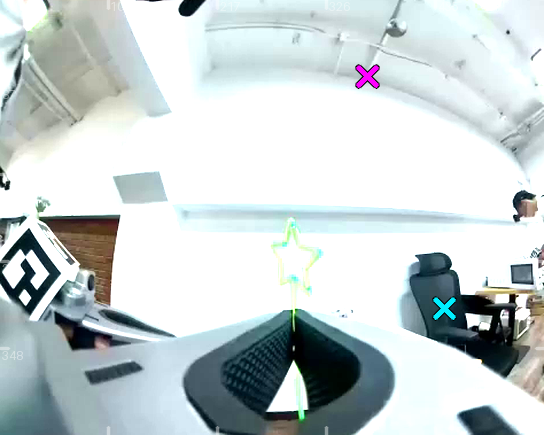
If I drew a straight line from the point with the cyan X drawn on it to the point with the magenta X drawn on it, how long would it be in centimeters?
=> 247.0
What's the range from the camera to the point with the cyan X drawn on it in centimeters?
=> 75.4
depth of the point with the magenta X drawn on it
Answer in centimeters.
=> 155.1
